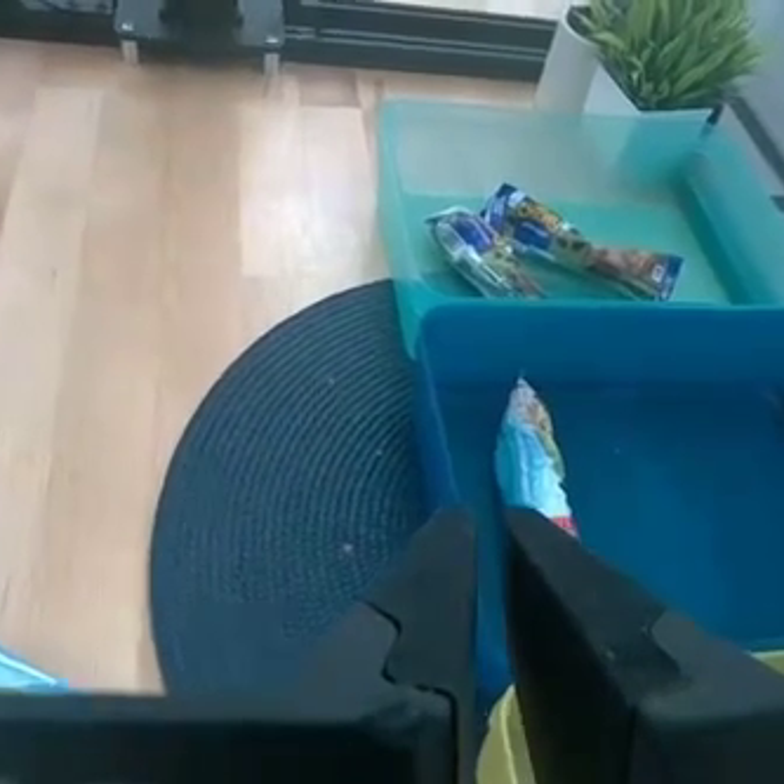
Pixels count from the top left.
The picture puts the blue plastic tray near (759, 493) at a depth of 448 mm.
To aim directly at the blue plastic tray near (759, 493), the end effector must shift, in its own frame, down.
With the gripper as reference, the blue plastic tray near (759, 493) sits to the right.
